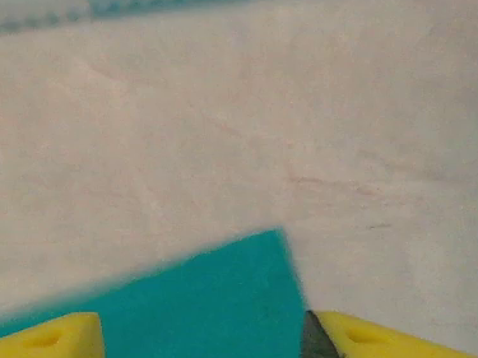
Question: What's the distance between the gripper's fingertips and the teal cloth at pixel <203, 333>? I need it in inches.
Answer: 4.8 in

